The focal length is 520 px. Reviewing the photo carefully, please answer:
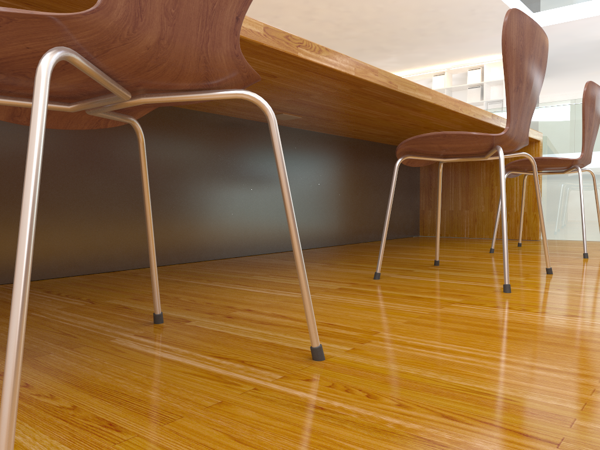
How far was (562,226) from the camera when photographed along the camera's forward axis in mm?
2957

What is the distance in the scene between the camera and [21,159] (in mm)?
1431

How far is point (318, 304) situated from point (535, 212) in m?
2.25

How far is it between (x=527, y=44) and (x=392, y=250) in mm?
1204

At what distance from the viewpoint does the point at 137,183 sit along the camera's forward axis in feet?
5.65

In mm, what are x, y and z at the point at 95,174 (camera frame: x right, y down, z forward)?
(-631, -156, 1602)

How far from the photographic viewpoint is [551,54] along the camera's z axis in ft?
29.3

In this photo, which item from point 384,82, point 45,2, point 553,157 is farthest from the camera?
point 553,157

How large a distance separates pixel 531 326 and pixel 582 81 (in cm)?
1182

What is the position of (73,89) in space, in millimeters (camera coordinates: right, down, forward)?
(-274, -164, 629)

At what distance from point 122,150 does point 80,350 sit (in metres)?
1.03

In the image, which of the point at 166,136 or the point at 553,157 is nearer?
the point at 166,136

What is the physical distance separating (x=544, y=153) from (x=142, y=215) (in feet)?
7.69

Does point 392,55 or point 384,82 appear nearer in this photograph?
point 384,82

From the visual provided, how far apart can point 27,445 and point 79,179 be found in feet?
4.01

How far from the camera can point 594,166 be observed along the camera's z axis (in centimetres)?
286

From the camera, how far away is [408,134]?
2597mm

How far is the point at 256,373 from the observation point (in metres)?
0.66

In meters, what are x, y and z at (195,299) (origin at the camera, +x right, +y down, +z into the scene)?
(-0.24, 0.17, 1.18)

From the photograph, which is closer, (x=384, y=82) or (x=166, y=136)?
(x=384, y=82)

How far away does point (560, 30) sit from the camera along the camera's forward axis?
25.1ft

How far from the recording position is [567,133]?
2.93 meters

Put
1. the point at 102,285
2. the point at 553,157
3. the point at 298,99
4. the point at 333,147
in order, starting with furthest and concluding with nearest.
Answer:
the point at 333,147 → the point at 553,157 → the point at 298,99 → the point at 102,285
